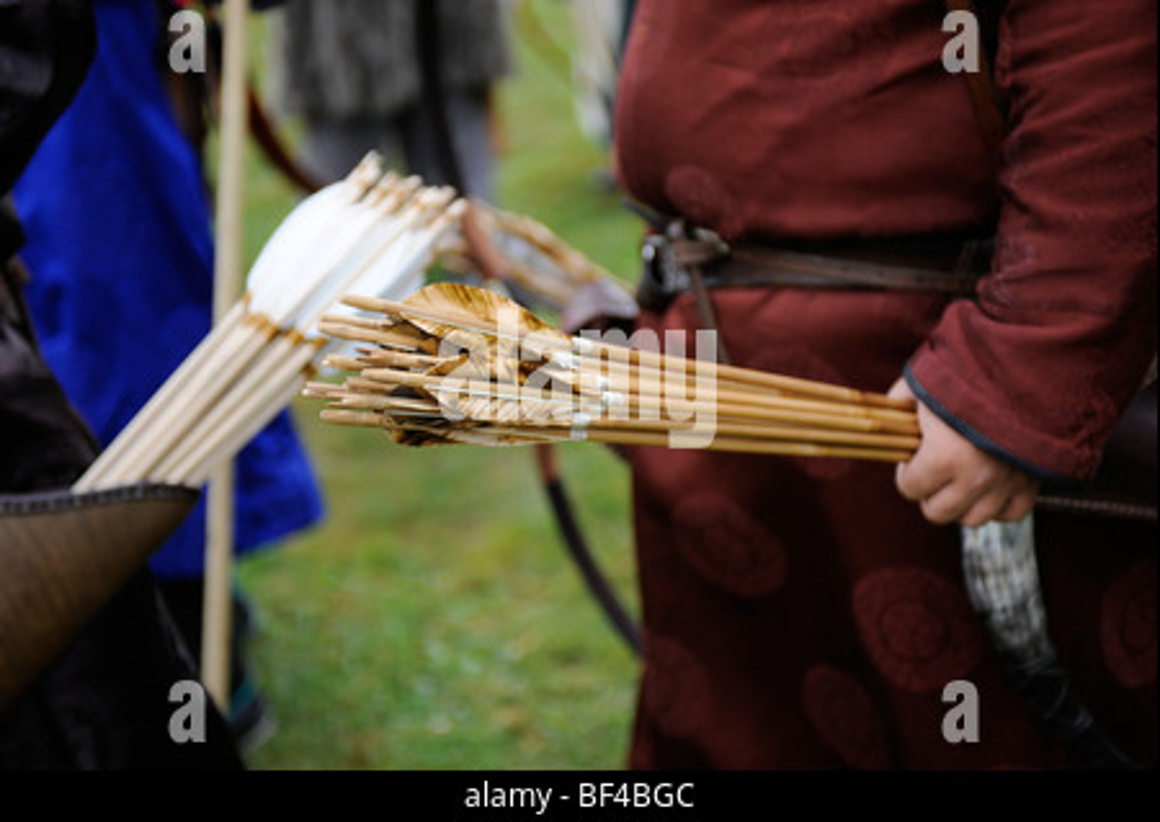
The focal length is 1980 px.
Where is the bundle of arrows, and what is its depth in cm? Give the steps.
Location: (578, 387)
Opposite edges: (331, 356), (913, 434)
Apparent span = √((913 − 331)² + (434 − 356)²) = 587 px
Real span ≈ 45.0 cm
Depth = focal length × real span ÷ apparent span = 1980 × 45.0 ÷ 587 = 151.8 cm
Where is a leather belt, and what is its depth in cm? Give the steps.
Location: (805, 266)
Opposite edges: (645, 266), (988, 264)
Apparent span = √((988 − 645)² + (266 − 264)²) = 343 px
Real span ≈ 30.3 cm
Depth = focal length × real span ÷ apparent span = 1980 × 30.3 ÷ 343 = 174.9 cm
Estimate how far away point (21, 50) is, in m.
1.597
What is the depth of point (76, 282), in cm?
219.8
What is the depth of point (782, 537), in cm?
182.8
